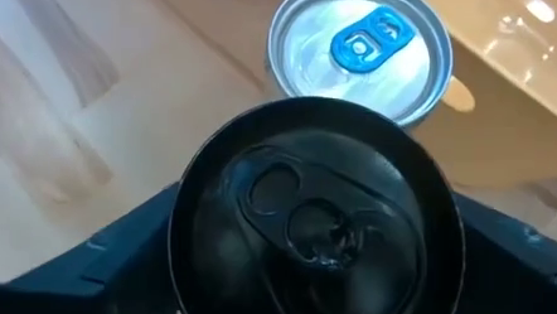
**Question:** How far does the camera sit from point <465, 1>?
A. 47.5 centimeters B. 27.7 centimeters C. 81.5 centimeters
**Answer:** B

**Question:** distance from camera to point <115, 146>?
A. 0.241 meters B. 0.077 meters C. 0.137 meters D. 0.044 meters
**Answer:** A

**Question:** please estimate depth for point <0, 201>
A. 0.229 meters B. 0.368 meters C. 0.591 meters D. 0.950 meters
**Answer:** A

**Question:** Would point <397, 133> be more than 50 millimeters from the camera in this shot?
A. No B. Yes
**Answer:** B

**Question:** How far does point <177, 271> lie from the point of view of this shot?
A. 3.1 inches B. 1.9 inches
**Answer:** A

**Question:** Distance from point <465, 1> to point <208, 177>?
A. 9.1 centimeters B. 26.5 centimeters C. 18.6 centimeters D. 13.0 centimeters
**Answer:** B

